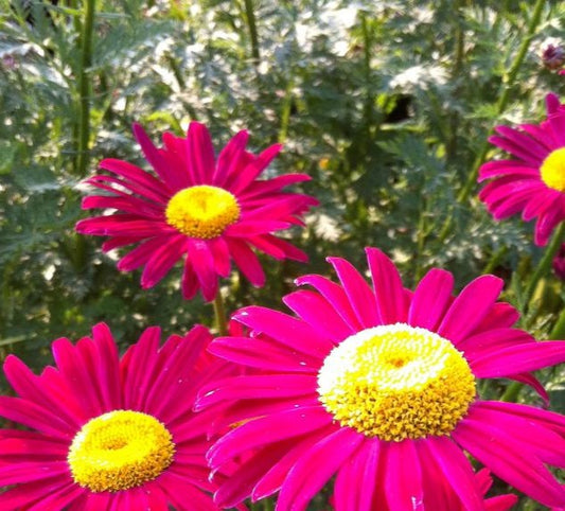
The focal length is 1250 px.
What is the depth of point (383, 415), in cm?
20.5
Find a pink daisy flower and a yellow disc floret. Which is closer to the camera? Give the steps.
Pink daisy flower: pixel (195, 211), depth ≈ 28.3 cm
Yellow disc floret: pixel (396, 383), depth ≈ 20.9 cm
Depths: 20.9 < 28.3
Answer: yellow disc floret
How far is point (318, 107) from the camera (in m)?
0.376
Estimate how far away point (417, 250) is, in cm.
35.8
